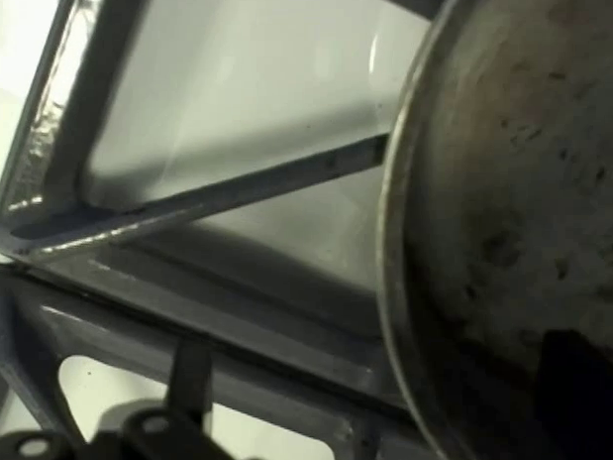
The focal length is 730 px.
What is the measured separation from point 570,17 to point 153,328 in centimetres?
14.2

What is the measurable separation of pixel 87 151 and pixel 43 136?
1.7 cm

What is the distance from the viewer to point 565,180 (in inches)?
7.33

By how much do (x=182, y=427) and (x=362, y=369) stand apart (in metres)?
0.118

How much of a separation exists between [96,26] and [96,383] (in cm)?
13.0

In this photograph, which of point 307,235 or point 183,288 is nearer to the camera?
point 183,288

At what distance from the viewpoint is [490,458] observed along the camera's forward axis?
0.534 ft

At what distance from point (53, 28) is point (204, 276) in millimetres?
82

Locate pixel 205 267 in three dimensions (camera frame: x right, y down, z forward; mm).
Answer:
(-32, 12, 227)

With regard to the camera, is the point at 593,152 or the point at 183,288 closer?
the point at 593,152

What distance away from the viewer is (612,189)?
0.617 ft

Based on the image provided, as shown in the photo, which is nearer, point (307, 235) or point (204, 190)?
point (204, 190)

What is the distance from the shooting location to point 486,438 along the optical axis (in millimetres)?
170

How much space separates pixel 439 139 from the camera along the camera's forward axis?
180 millimetres

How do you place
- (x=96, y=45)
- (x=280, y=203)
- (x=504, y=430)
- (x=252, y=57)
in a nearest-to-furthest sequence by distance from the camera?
1. (x=504, y=430)
2. (x=96, y=45)
3. (x=252, y=57)
4. (x=280, y=203)

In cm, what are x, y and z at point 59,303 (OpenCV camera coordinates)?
(-7.5, 2.2, 21.5)

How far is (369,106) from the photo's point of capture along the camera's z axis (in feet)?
0.761

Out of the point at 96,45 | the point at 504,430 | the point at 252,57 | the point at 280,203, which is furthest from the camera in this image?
the point at 280,203

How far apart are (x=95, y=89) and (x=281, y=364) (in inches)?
4.04

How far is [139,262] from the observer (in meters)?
0.215

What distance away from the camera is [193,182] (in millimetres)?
233

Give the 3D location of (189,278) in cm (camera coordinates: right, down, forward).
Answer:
(-3.6, 1.5, 21.9)

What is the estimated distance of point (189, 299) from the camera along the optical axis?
0.218m
